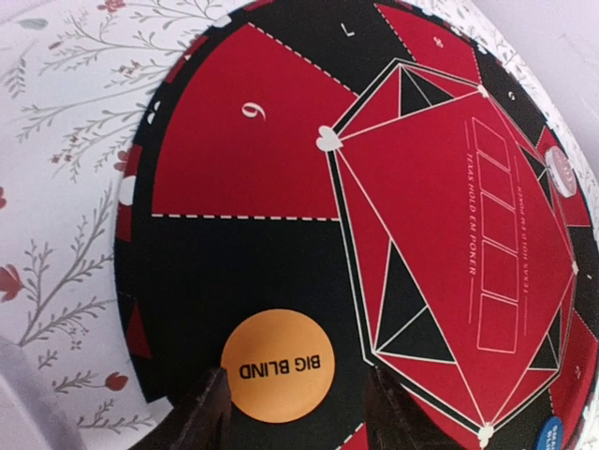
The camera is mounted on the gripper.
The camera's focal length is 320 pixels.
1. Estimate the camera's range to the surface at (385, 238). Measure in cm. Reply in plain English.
Around 16.3 centimetres.
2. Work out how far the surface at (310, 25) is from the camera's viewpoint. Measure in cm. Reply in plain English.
About 20.0 centimetres from the camera.
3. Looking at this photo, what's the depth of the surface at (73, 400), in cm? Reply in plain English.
It's 9.3 centimetres away.
